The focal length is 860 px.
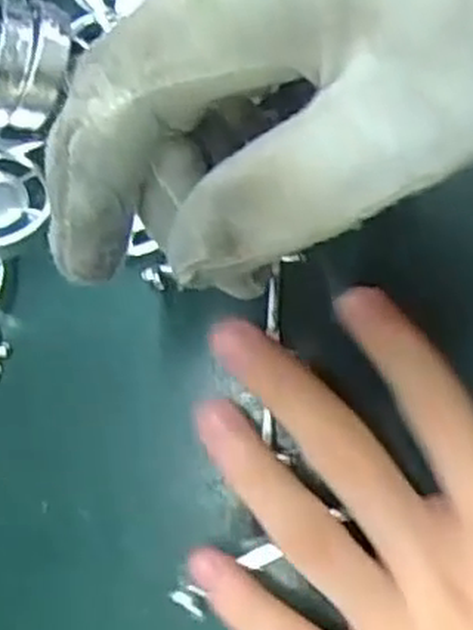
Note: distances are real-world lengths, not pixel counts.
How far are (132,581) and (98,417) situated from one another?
5.1 cm

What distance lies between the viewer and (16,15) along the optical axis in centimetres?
26.0

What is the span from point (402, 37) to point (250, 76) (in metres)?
0.031

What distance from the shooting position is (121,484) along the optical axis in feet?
0.900

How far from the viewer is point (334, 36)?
6.55 inches

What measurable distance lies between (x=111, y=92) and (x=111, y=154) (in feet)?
0.041

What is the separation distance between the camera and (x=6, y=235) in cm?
26.7

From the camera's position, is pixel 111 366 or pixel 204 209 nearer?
pixel 204 209

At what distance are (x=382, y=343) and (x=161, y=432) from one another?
7.7 centimetres

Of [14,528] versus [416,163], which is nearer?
[416,163]

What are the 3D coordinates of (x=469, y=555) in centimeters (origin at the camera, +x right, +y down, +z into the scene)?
(6.2, 6.4, 22.5)

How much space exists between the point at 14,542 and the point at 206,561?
6.6 centimetres

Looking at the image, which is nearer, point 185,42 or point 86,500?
point 185,42

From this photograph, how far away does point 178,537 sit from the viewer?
0.270m

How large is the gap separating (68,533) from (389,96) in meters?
0.175

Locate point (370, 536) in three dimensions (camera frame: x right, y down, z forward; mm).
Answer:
(37, 60, 233)

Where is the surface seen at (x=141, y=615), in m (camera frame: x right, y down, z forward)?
(-0.028, 0.091, 0.266)

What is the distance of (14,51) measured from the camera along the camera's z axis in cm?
26.1

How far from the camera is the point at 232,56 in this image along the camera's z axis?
168 mm

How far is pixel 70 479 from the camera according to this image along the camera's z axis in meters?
0.276

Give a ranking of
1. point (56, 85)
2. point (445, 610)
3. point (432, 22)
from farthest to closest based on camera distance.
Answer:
point (56, 85) → point (445, 610) → point (432, 22)

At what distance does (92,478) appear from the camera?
0.275 meters

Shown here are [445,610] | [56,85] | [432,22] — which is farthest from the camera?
[56,85]
